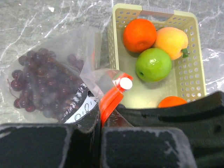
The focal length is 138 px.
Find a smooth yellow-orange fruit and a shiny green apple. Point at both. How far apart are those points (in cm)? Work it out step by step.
Smooth yellow-orange fruit: at (170, 42), depth ≈ 30.7 cm
Shiny green apple: at (153, 65), depth ≈ 29.0 cm
Offset across the image ≈ 7.0 cm
Depth offset = 30.7 - 29.0 = 1.7 cm
Straight-line distance = √(offset across the image² + depth offset²) = √(7.0² + 1.7²) = 7.2 cm
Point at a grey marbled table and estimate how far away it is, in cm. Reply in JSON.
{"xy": [52, 21], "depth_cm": 30.8}
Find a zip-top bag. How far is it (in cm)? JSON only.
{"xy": [75, 45], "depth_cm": 31.6}
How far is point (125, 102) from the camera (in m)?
0.34
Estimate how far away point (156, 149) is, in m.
0.03
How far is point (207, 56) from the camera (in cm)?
42.5
